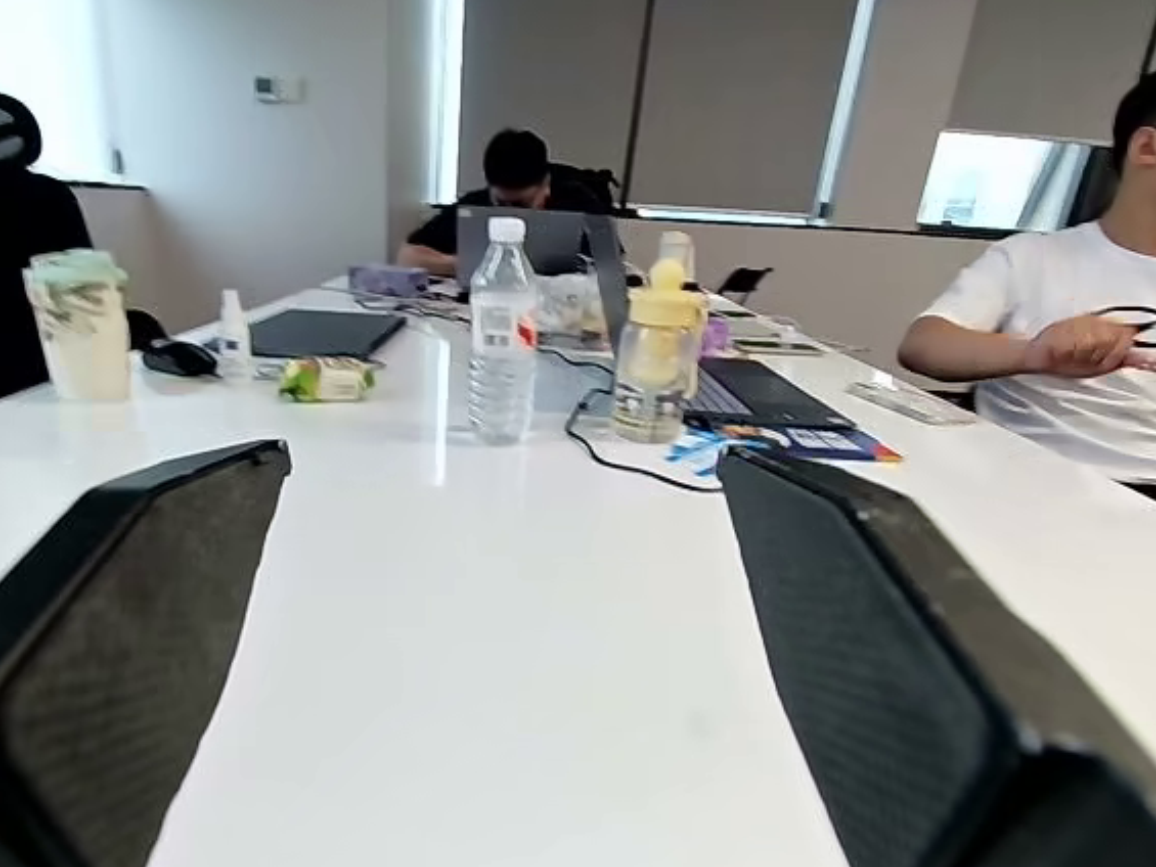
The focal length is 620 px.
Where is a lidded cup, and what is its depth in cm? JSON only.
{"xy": [80, 324], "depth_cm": 65.0}
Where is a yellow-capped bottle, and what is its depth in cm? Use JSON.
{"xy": [653, 358], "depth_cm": 66.5}
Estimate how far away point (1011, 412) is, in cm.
112.4
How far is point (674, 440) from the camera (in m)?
0.70
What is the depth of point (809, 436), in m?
0.75
